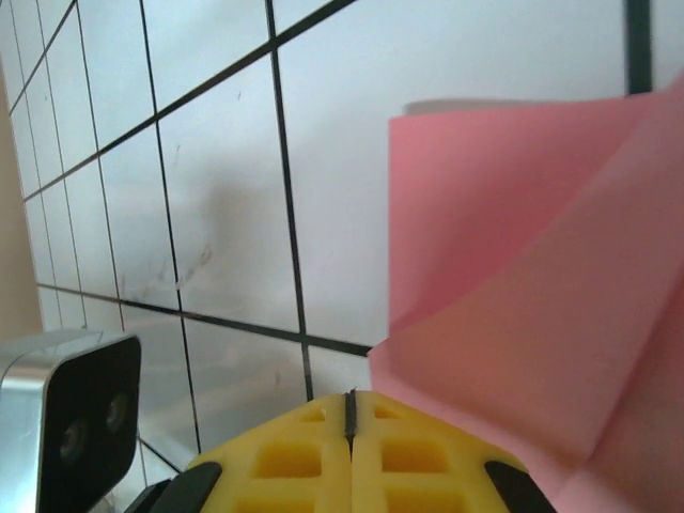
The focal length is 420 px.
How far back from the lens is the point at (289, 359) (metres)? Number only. 0.156
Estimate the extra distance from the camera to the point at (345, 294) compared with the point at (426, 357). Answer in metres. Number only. 0.022
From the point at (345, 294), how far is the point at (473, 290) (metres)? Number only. 0.045
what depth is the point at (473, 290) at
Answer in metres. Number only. 0.097
